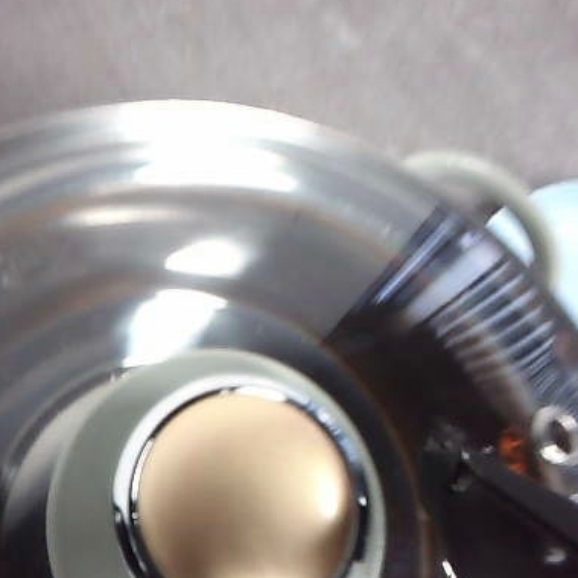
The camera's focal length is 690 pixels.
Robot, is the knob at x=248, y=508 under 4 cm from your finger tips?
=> Yes.
